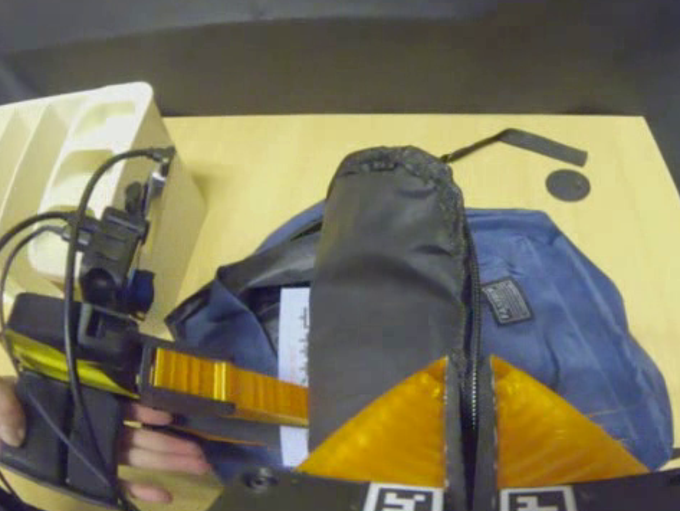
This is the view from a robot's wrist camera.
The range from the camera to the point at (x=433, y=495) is 77mm.
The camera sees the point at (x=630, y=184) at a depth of 498mm.
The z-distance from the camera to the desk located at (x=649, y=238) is 443mm.
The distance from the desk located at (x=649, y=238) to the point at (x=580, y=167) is 147mm.
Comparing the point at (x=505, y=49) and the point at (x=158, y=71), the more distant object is the point at (x=158, y=71).
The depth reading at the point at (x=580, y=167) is 534mm.
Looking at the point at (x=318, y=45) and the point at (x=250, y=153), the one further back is the point at (x=250, y=153).
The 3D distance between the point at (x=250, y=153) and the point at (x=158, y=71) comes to 229mm.
